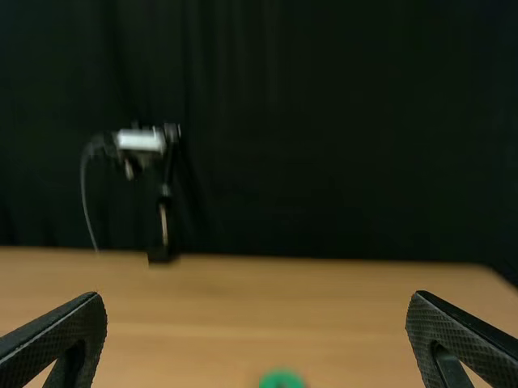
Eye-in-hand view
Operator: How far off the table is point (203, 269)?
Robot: It's 0.0 inches up.
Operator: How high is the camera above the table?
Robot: The camera is at 13.6 inches.
